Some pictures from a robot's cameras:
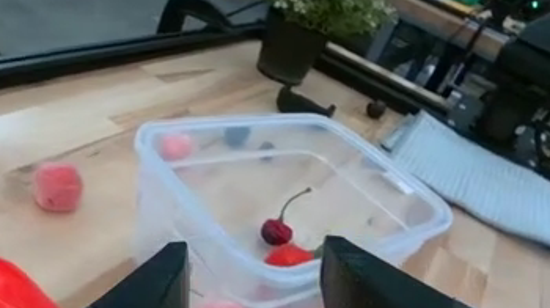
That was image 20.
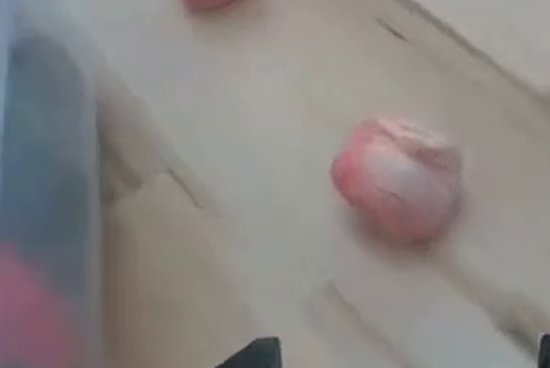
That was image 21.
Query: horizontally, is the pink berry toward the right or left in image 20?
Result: left
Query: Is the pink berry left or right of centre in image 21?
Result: right
